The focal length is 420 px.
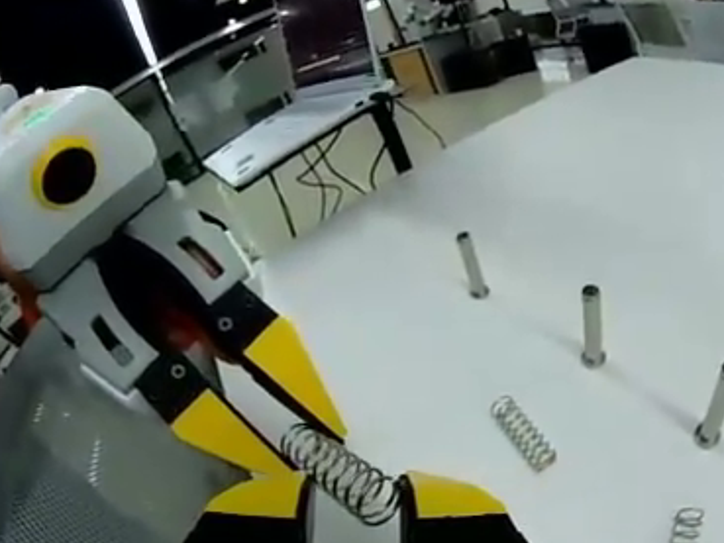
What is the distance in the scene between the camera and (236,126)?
18.587 ft

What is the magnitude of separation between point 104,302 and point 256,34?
6394 millimetres

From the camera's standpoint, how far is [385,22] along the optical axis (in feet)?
16.993

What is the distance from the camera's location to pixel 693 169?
1.155 ft

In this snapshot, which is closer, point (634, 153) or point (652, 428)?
point (652, 428)

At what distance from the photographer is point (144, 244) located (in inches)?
6.18

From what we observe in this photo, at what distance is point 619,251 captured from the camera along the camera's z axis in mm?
308

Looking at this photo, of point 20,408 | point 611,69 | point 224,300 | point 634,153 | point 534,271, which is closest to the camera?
point 224,300

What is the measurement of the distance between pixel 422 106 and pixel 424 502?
16.540 feet

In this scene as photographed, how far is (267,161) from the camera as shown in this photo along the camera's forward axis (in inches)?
19.56

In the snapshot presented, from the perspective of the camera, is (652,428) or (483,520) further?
(652,428)

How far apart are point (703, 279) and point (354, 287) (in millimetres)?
332

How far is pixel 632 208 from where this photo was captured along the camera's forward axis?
0.347 m

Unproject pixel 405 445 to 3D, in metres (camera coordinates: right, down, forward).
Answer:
(0.028, 0.110, 0.246)

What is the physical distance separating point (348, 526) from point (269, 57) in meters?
6.357

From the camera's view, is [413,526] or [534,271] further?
[534,271]

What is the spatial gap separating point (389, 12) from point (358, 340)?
6.029 meters

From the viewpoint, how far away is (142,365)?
13.3 cm

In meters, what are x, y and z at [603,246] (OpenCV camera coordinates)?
(0.213, -0.025, 0.323)

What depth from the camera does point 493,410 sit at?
239 millimetres

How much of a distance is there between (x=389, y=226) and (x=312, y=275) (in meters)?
0.114

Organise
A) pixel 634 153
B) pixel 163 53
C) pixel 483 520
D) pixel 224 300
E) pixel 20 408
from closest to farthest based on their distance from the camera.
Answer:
pixel 483 520
pixel 224 300
pixel 20 408
pixel 634 153
pixel 163 53

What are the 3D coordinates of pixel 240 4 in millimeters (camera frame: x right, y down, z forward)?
(-1703, -3894, 4935)
